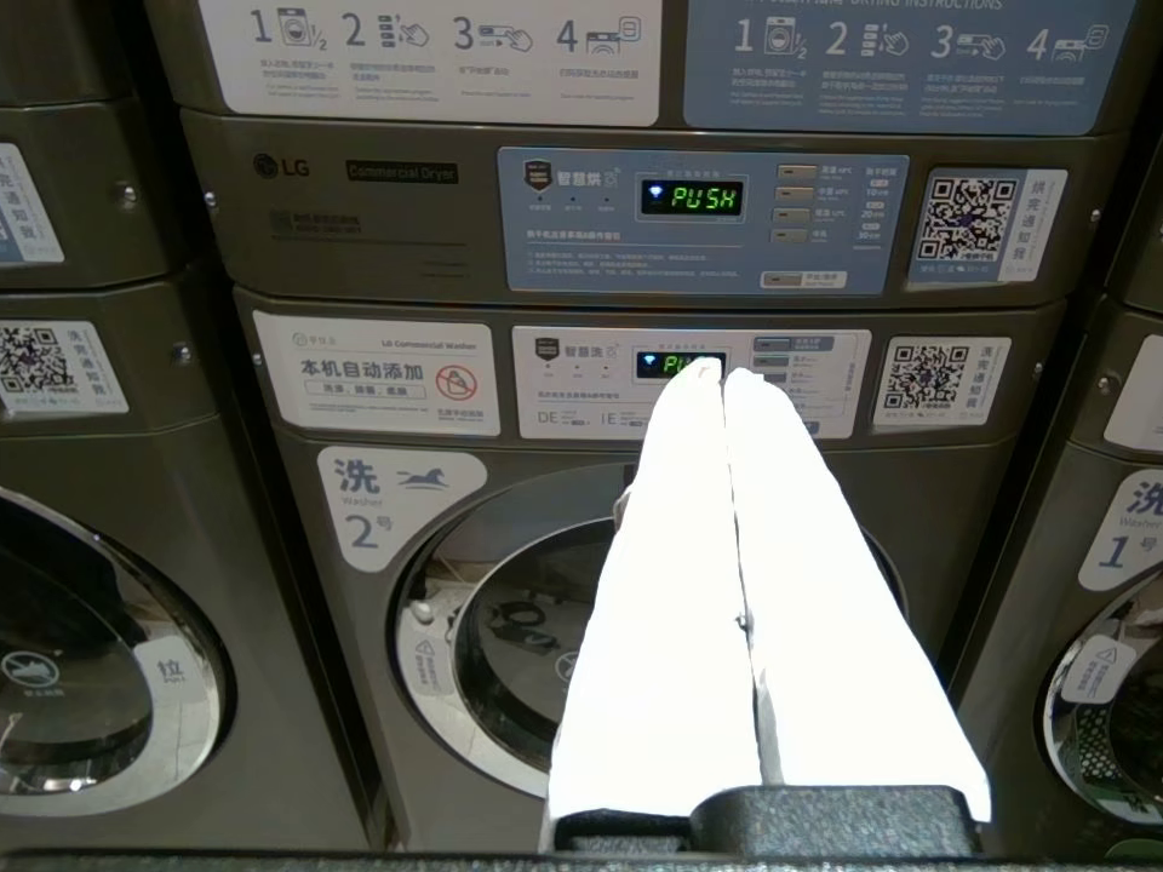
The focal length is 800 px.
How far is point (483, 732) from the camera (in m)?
0.905
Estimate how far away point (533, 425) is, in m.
0.666
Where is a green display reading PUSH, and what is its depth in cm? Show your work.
Location: (672, 195)
Opposite edges: (641, 197), (742, 198)
Apparent span = √((742 − 641)² + (198 − 197)²) = 101 px
Real span ≈ 7.0 cm
Depth = focal length × real span / apparent span = 800 × 7.0 / 101 = 55.4 cm
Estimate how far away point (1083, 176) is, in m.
0.564
